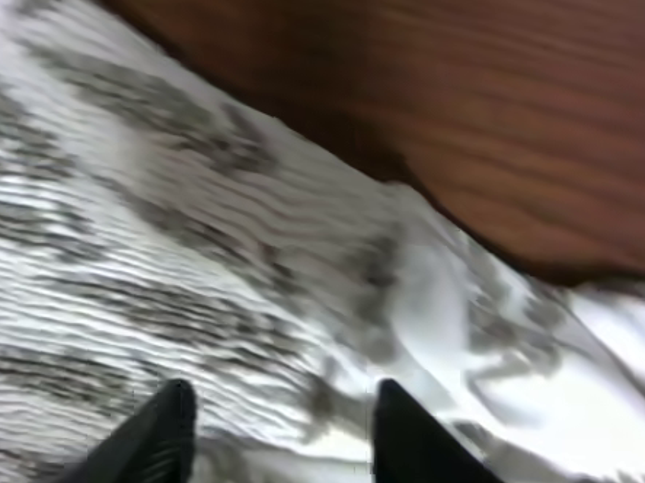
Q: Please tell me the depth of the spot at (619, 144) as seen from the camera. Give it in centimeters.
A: 21.3
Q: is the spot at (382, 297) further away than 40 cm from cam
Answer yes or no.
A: no
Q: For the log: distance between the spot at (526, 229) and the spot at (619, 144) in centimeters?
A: 5.7
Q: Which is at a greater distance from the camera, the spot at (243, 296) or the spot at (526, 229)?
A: spot at (526, 229)
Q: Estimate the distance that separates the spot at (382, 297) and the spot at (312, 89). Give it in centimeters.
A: 8.3
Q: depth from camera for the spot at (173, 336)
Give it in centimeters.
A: 16.7
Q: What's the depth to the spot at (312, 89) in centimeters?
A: 18.0
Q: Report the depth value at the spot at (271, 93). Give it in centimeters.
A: 17.6
